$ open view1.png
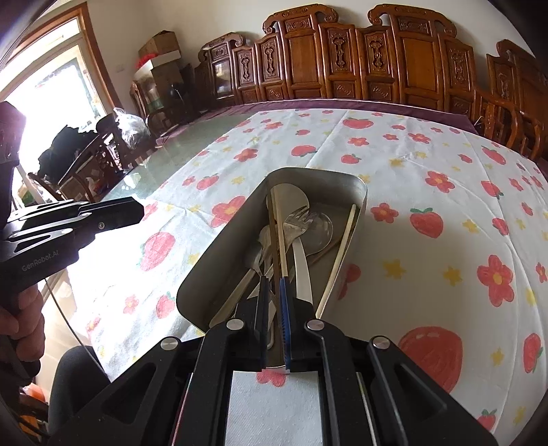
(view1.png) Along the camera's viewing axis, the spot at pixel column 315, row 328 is 77 millimeters out.
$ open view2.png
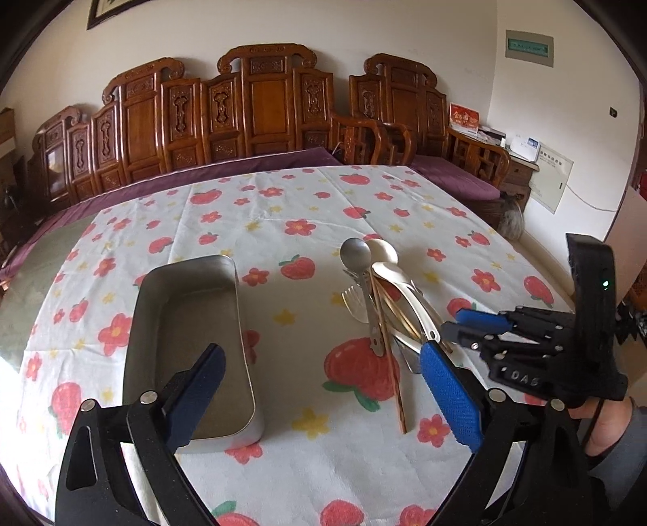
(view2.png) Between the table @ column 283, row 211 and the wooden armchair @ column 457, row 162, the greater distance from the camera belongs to the wooden armchair.
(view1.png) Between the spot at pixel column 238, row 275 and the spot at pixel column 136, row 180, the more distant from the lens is the spot at pixel column 136, row 180.
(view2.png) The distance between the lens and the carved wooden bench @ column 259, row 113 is 1045 millimeters.
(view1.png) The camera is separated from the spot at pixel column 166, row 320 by 209 millimeters.
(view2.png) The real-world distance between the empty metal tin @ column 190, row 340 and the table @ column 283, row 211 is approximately 308 millimeters.
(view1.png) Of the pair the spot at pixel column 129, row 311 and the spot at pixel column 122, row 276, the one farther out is the spot at pixel column 122, row 276.
